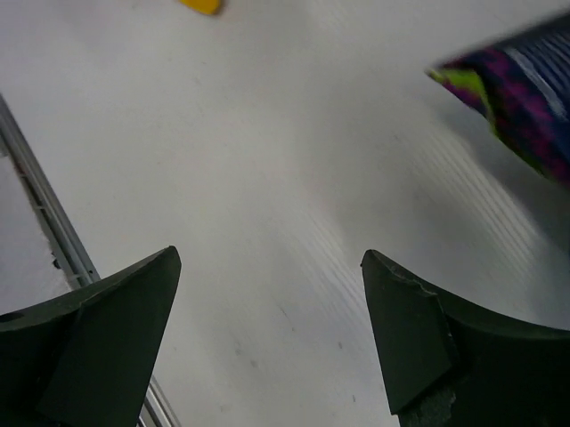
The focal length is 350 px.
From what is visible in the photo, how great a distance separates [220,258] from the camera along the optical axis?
0.289 m

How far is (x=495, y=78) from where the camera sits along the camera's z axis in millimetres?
133

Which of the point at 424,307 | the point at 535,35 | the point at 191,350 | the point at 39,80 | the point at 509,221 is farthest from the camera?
the point at 39,80

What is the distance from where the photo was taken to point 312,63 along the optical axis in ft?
0.809

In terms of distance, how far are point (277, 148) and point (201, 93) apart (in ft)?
0.282

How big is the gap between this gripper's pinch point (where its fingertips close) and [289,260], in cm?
11.4

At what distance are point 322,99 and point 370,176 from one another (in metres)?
0.065

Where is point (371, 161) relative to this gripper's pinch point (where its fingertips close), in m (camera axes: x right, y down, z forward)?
(0.064, -0.055, 0.084)

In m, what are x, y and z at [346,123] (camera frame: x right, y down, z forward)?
(0.042, -0.066, 0.239)

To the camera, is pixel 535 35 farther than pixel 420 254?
No

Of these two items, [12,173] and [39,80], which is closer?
[39,80]

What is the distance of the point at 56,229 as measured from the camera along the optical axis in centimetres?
38.6

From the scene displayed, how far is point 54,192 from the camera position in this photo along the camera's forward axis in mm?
385

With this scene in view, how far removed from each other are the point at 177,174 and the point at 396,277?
0.791ft

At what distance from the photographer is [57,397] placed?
71 millimetres

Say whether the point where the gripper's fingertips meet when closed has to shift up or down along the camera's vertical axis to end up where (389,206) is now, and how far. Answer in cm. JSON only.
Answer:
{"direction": "up", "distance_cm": 2.4}

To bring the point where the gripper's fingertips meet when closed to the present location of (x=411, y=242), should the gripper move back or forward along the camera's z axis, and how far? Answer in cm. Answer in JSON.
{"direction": "forward", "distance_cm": 7.5}

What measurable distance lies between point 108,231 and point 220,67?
0.195 meters

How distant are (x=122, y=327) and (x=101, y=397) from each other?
0.018m

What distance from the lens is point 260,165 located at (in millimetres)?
269

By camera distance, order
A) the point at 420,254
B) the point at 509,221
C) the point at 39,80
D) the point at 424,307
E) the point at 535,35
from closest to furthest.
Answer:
the point at 424,307, the point at 535,35, the point at 509,221, the point at 420,254, the point at 39,80

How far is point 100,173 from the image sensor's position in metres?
0.346

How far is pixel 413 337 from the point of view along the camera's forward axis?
0.091m

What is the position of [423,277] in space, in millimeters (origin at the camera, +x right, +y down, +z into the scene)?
(88, 38, 223)

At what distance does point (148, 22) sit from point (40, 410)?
33.1 centimetres

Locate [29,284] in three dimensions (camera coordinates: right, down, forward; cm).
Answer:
(-30.0, 7.7, 40.4)

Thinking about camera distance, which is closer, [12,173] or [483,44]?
[483,44]
